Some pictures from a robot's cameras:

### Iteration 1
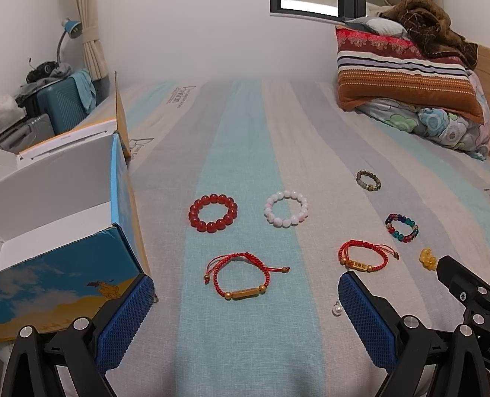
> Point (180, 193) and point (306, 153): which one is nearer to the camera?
Point (180, 193)
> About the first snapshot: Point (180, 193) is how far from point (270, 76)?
41.3 inches
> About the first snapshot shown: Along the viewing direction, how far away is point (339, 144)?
22.2 inches

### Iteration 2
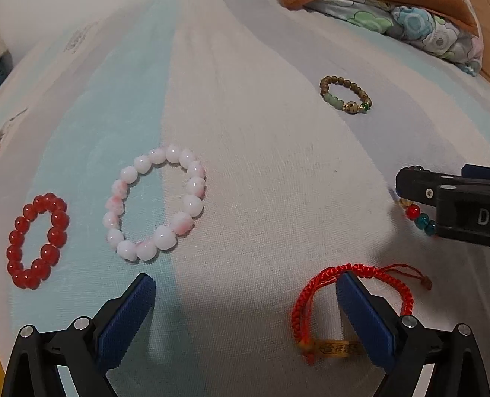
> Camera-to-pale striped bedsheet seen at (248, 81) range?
8.5 inches
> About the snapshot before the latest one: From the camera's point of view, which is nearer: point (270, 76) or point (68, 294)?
Point (68, 294)
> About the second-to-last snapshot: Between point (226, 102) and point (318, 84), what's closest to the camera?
Point (226, 102)

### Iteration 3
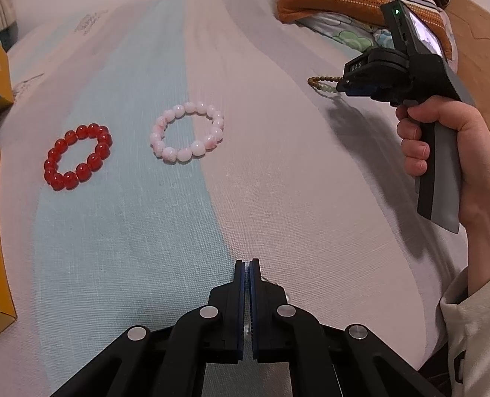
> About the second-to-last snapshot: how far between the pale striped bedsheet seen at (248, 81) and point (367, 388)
10.5 inches
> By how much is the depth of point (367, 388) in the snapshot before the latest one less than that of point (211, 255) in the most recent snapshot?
2.7 inches
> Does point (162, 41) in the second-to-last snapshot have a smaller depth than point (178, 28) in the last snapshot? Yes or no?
Yes
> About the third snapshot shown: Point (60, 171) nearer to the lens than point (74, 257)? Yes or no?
No
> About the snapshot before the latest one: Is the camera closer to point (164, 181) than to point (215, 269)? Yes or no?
No
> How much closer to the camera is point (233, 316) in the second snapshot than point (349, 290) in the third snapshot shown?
1.7 inches
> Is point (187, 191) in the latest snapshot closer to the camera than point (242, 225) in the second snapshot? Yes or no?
No
